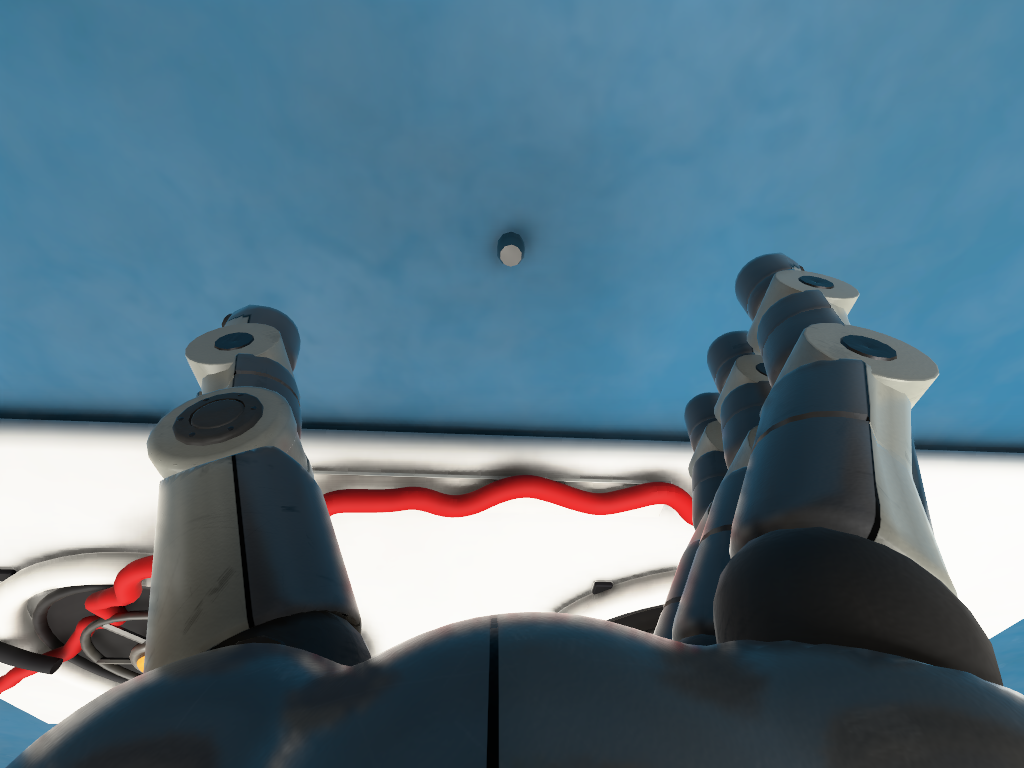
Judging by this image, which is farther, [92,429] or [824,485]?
[92,429]

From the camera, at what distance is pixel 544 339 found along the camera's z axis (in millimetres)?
272

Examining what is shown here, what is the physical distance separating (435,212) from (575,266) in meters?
0.086

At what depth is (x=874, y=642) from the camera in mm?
37

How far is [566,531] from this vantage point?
0.348m

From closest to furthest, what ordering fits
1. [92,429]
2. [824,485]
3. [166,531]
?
[824,485]
[166,531]
[92,429]

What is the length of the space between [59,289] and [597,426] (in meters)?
0.365

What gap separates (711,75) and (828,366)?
185 millimetres

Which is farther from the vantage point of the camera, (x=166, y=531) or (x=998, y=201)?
(x=998, y=201)

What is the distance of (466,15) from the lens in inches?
6.98

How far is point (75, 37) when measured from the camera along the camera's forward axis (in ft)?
0.593

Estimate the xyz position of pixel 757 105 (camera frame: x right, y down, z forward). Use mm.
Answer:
(120, -136, 197)

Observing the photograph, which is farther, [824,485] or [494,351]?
[494,351]

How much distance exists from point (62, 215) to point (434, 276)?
0.674ft

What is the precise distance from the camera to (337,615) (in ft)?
0.243

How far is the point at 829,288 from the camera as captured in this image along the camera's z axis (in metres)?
0.112

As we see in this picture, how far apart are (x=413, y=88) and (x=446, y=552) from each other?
0.341m

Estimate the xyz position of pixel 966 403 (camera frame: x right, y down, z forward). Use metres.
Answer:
(0.346, 0.015, 0.307)

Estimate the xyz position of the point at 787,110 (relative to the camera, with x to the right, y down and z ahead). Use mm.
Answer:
(135, -134, 198)

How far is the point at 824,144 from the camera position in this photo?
8.14 inches

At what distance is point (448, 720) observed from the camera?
0.027 m

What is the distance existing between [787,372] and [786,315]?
0.92 inches

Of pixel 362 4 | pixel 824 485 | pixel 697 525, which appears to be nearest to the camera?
pixel 824 485
